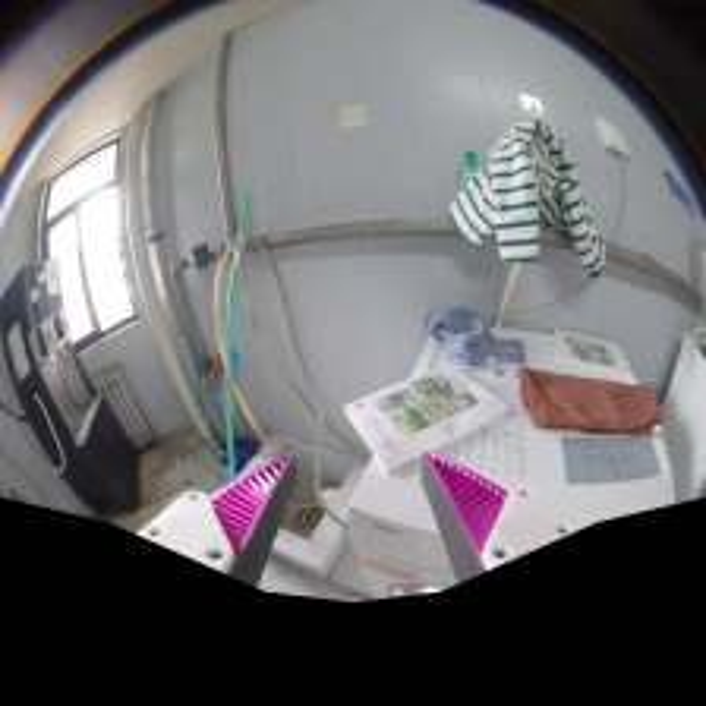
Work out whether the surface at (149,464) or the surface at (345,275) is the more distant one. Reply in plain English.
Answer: In terms of distance to the camera, between the surface at (149,464) and the surface at (345,275) the larger belongs to the surface at (149,464).
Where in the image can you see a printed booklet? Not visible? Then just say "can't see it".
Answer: (423,408)
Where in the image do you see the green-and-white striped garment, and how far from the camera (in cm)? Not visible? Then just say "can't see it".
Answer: (524,196), 36.6 cm
